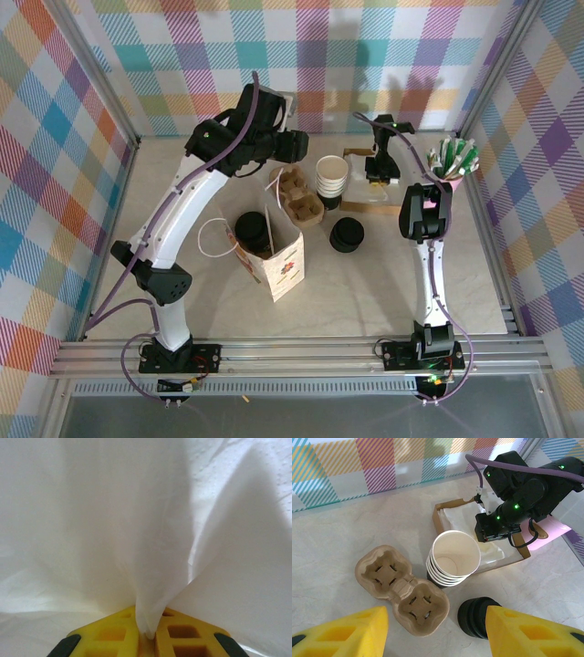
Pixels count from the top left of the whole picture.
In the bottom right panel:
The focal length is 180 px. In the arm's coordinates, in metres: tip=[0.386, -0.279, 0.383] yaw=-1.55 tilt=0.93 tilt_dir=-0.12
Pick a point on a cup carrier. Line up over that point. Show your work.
Cup carrier: pixel (401, 591)
Where the gripper would land: (409, 631)
Offset right in the picture: about -0.020 m
Offset up in the picture: about 0.076 m
Picture right, in the arm's axes = (cos(yaw), sin(yaw)) = (cos(-1.55), sin(-1.55)) = (0.021, -1.000)
Picture up, in the arm's axes = (-sin(yaw), cos(yaw)) = (1.000, 0.021)
Move = offset right * picture right + offset up * picture up = -0.020 * (0.021, -1.000) + 0.076 * (1.000, 0.021) = (0.076, 0.022) m
New position = tip + move = (0.386, -0.279) + (0.076, 0.022) = (0.462, -0.257) m
Length of the move = sqrt(0.076^2 + 0.022^2) = 0.079 m
Lined up to begin with (within 0.02 m)? 0.079 >= 0.02, so no
